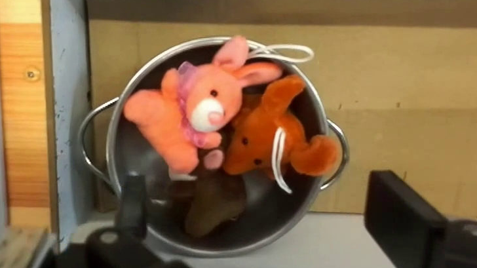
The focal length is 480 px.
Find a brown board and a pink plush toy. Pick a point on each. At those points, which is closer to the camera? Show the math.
Brown board: at (452, 144), depth ≈ 30.9 cm
Pink plush toy: at (160, 124), depth ≈ 25.7 cm
Comparison: 25.7 < 30.9
Closer to the camera: pink plush toy
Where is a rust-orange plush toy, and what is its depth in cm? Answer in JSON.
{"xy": [264, 131], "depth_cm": 26.0}
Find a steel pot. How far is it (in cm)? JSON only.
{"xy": [267, 210], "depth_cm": 28.1}
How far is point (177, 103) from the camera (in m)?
0.257
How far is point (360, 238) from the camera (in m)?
0.296
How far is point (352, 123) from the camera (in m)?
0.308
